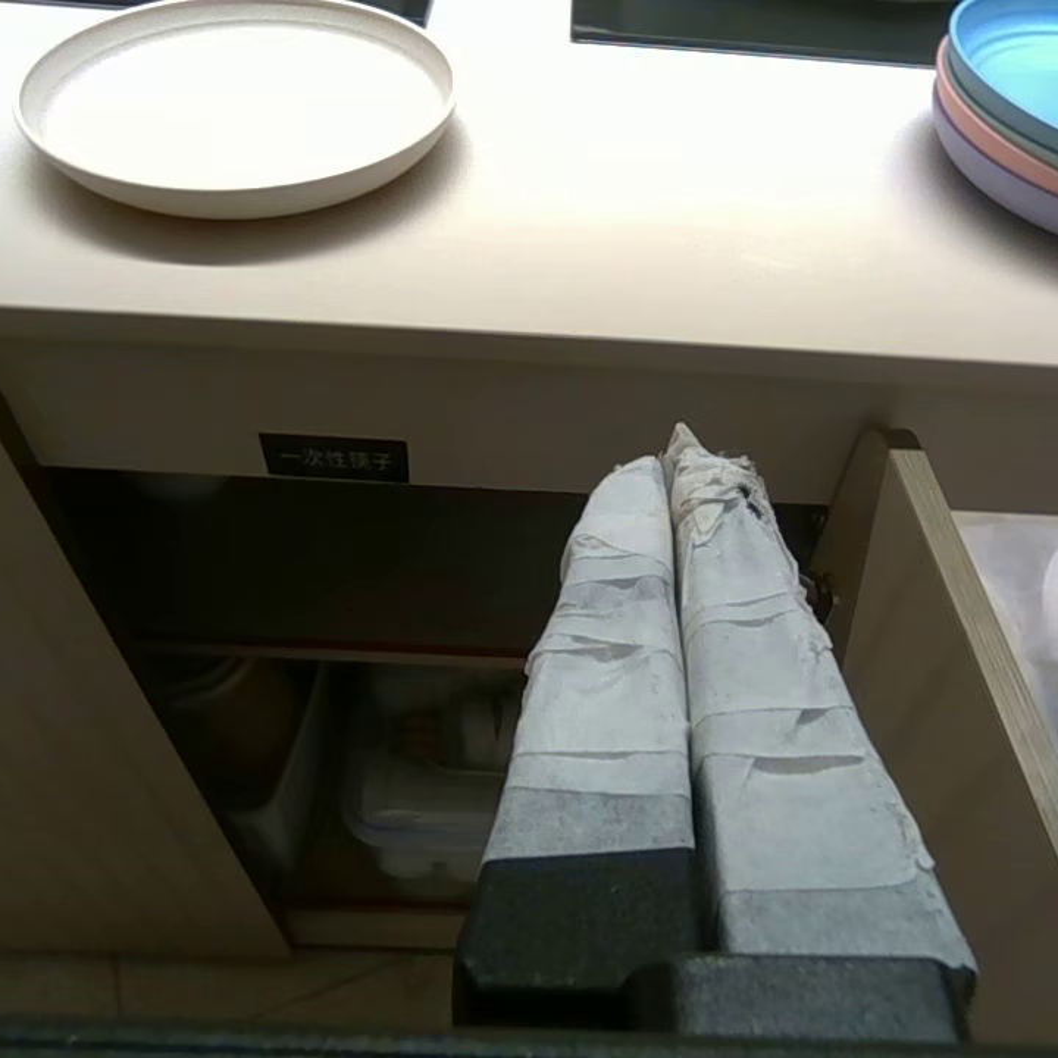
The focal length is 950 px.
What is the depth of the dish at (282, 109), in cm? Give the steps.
Real span ≈ 19.1 cm
Edges: (16, 109), (451, 109)
Span in the image = 451 - 16 = 435 px
Distance from the camera = focal length * real span / span in the image = 950 * 19.1 / 435 = 41.7 cm
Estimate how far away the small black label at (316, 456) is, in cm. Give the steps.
Real span ≈ 6.6 cm
Edges: (265, 454), (407, 462)
Span in the image = sqrt((407 - 265)^2 + (462 - 454)^2) = 142 px
Distance from the camera = focal length * real span / span in the image = 950 * 6.6 / 142 = 44.2 cm
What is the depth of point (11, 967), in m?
1.040
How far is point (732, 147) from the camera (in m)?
0.486
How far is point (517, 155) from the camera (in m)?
0.466
